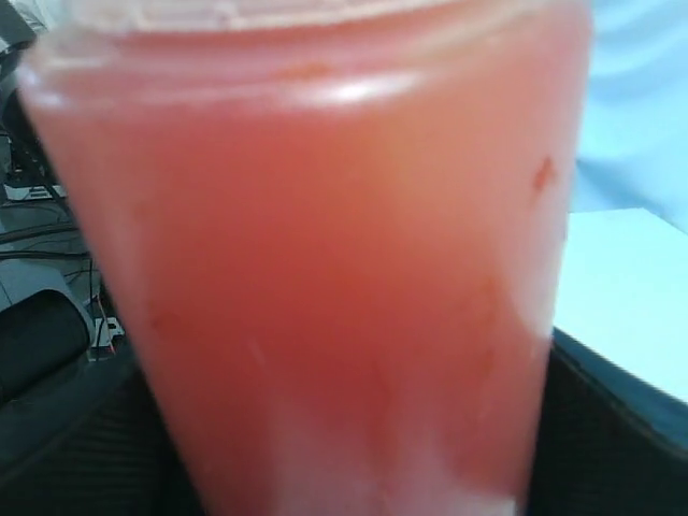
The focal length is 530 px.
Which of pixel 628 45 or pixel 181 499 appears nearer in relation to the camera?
pixel 181 499

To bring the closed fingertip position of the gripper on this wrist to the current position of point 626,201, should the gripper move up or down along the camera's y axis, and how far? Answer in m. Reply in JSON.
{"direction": "up", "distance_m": 0.101}

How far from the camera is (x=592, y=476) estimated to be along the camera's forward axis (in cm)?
7.6

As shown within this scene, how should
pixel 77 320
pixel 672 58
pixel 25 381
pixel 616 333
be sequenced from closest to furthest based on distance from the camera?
pixel 25 381
pixel 77 320
pixel 616 333
pixel 672 58

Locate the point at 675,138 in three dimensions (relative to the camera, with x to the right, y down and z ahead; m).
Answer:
(0.543, -0.161, 0.874)

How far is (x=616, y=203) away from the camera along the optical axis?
3.453ft

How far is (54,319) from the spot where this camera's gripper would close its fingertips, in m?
0.307

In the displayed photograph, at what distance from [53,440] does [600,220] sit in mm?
955

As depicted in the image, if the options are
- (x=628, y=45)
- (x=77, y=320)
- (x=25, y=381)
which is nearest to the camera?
(x=25, y=381)

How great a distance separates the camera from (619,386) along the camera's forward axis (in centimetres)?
8.4

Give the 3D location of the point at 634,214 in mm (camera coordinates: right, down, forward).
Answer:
(501, -38, 918)

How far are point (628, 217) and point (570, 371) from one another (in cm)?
93.0

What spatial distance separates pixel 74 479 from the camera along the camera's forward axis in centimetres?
6.3

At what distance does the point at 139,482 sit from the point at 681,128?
0.992m

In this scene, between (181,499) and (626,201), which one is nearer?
(181,499)

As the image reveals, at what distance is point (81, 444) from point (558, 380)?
0.073 m

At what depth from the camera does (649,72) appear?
93.1cm

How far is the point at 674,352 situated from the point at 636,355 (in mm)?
41

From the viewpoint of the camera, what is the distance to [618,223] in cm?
88.9

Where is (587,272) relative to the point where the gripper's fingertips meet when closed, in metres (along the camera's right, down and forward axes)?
(0.335, 0.016, 0.616)

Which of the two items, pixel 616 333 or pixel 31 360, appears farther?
pixel 616 333

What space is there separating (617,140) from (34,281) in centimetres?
102.9

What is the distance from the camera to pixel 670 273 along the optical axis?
2.372 feet

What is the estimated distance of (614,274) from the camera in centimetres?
72.9

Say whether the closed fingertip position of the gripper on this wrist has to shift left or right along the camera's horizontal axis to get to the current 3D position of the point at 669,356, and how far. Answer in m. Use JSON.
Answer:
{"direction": "right", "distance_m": 0.341}

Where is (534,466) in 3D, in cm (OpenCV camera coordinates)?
(3.5, 4.2, 9.7)

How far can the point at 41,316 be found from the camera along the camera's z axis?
349 mm
